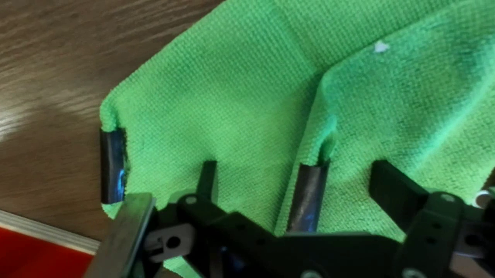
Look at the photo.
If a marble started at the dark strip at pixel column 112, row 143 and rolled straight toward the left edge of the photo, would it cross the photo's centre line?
no
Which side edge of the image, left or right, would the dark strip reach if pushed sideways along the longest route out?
right
